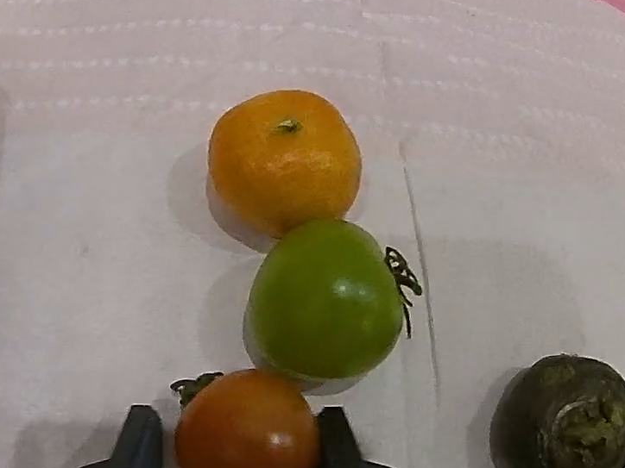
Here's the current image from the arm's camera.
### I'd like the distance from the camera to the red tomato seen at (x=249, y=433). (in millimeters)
101 mm

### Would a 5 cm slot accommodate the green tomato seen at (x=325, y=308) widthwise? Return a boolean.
true

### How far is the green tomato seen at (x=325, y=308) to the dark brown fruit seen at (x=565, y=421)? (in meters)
0.069 m

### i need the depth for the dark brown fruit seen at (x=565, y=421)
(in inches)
4.4 in

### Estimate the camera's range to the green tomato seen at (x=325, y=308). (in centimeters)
11.0 cm

